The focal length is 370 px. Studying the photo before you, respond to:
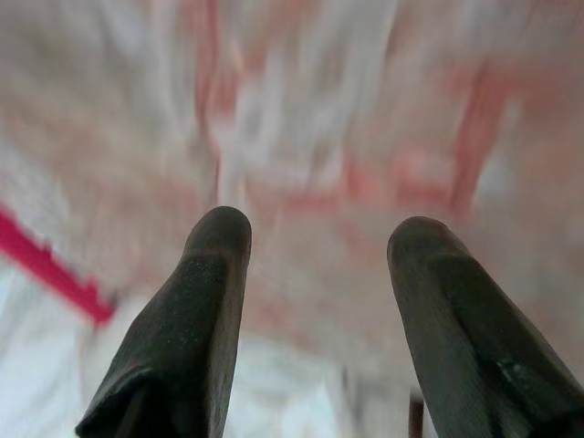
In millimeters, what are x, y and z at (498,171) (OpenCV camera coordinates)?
(93, -22, 166)

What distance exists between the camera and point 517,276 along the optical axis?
21.8 cm

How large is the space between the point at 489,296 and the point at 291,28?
0.133m

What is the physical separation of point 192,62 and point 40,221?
0.535 m

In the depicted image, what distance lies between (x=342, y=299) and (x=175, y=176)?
18.4 centimetres

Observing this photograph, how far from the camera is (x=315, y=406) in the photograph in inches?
31.16

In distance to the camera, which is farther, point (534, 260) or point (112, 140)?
point (112, 140)

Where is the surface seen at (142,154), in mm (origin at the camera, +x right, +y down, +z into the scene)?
(-116, -49, 282)

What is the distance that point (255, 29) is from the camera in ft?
0.525

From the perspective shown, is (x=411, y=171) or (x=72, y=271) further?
(x=72, y=271)

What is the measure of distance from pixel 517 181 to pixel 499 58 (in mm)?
61

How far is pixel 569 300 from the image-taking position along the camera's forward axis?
217mm

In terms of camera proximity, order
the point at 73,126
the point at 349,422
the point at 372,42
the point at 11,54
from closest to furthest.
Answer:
the point at 372,42
the point at 11,54
the point at 73,126
the point at 349,422

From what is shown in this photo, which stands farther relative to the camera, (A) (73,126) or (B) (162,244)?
(B) (162,244)

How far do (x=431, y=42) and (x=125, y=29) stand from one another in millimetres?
152

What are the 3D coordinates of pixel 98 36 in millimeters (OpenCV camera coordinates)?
(-108, -100, 201)

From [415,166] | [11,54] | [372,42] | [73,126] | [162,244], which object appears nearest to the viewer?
[372,42]

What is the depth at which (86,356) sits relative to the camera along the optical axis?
40.94 inches

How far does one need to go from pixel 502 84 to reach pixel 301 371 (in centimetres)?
81.0

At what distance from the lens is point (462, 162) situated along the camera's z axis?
17.0 centimetres

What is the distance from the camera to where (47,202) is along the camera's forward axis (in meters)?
0.482

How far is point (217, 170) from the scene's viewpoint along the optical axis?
0.257m

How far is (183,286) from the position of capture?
0.210ft
